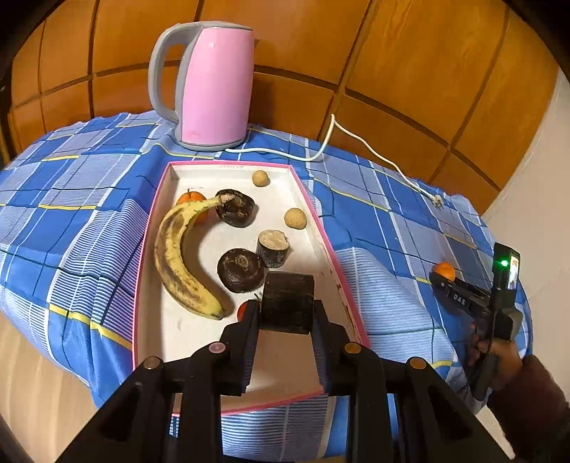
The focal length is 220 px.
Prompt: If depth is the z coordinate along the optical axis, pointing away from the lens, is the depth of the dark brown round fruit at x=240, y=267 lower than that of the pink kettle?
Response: yes

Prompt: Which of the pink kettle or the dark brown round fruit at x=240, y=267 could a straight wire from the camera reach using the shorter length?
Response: the dark brown round fruit

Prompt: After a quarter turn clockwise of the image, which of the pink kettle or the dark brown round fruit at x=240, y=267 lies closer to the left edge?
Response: the dark brown round fruit

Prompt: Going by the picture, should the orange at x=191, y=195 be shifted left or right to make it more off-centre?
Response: left

